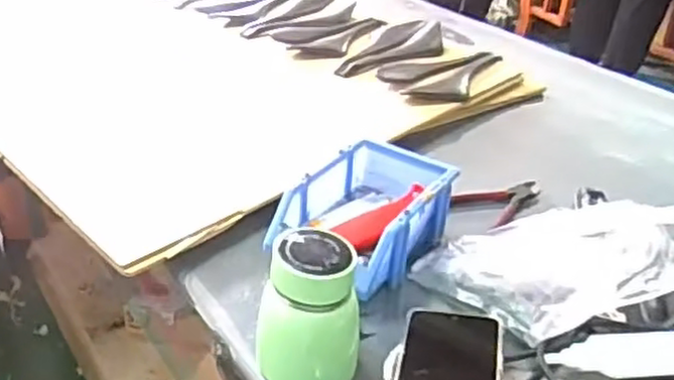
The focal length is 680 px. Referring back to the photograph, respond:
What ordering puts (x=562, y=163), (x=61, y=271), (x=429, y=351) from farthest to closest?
(x=61, y=271) → (x=562, y=163) → (x=429, y=351)

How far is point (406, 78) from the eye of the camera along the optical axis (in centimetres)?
101.3

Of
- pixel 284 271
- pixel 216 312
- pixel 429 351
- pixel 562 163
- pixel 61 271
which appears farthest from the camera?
pixel 61 271

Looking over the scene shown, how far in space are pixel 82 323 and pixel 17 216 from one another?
18.12 inches

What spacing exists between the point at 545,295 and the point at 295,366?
0.748ft

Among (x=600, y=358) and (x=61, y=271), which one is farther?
(x=61, y=271)

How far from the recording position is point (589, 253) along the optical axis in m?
0.632

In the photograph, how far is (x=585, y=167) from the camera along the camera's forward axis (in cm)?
96.1

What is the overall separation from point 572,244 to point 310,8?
782mm

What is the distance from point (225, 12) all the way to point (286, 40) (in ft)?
0.708

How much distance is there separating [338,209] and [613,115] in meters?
0.490

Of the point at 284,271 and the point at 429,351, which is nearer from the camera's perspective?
the point at 284,271

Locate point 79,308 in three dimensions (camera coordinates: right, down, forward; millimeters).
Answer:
(-622, 288, 1565)

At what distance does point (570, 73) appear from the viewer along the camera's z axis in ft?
3.692

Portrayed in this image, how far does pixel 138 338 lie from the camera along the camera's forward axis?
1.479 meters

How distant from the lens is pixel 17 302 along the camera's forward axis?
1.779 m

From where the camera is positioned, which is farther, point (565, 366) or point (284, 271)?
point (565, 366)

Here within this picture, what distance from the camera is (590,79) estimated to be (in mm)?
1109

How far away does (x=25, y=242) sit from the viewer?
1799 millimetres

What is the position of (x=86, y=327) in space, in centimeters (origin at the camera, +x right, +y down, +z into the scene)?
(-57.5, 31.5, 149.2)

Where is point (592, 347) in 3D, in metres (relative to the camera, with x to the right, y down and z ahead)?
(0.207, 0.131, 0.638)

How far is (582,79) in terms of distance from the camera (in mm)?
1112

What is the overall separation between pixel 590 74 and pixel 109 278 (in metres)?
1.075
